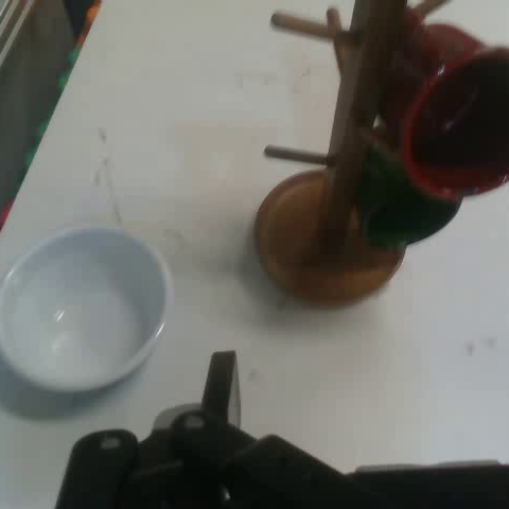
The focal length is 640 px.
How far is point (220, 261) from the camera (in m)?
0.624
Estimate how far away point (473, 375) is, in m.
0.581
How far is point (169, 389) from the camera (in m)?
0.565
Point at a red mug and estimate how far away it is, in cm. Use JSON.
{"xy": [466, 106], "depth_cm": 45.2}
